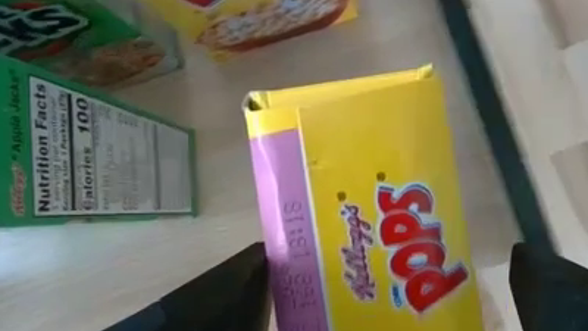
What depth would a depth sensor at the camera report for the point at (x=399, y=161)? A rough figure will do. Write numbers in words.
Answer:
Ninety-three millimetres.
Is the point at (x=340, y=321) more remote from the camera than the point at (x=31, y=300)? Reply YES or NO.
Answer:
NO.
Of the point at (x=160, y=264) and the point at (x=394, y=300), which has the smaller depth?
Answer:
The point at (x=394, y=300).
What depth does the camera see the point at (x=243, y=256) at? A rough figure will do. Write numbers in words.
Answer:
Ninety-seven millimetres.
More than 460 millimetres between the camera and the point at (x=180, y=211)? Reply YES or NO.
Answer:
NO.
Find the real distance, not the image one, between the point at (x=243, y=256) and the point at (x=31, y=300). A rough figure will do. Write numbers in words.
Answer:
One hundred ninety-five millimetres.
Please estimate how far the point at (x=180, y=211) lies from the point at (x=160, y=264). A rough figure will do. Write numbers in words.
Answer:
Forty millimetres.
